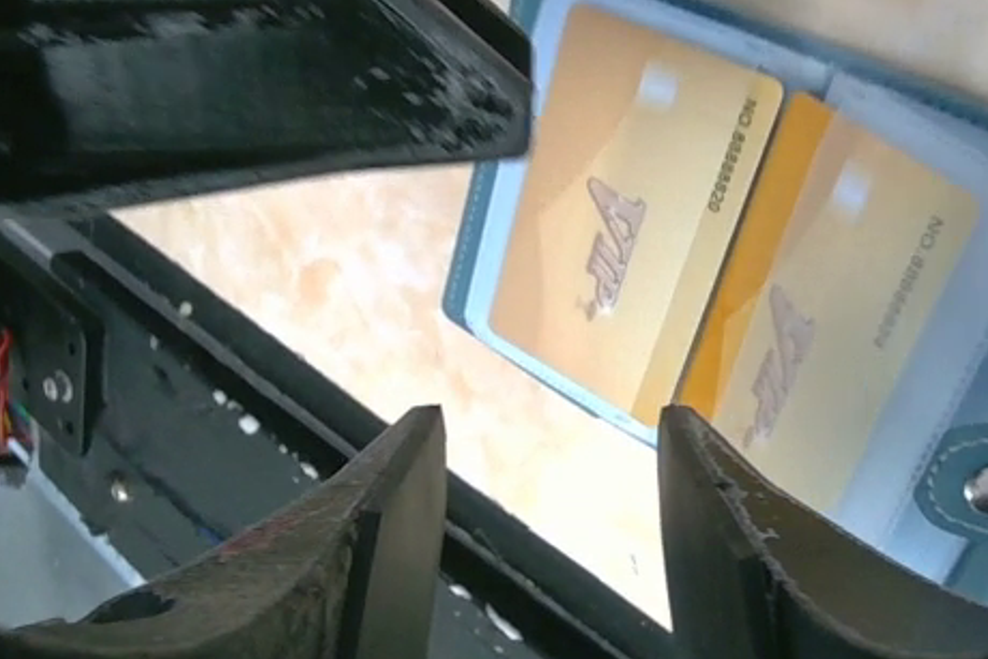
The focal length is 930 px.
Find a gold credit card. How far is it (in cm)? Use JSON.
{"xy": [660, 114], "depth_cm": 20.0}
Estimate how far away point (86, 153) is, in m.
0.127
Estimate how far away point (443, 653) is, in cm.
29.7
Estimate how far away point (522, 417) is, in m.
0.258
